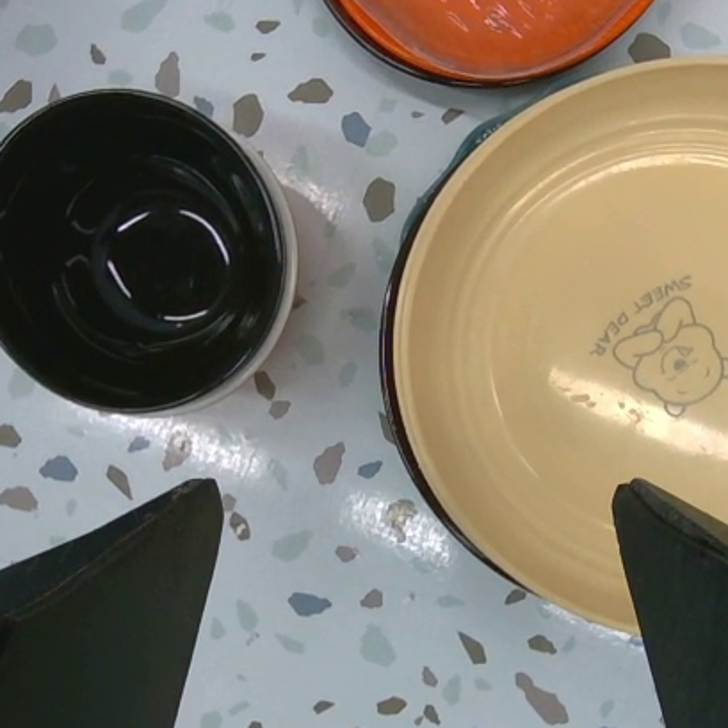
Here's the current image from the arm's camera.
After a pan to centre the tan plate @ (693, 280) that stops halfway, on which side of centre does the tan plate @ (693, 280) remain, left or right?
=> right
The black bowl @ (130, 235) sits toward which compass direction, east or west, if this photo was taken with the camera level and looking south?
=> east
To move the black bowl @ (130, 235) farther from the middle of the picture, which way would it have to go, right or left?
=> left
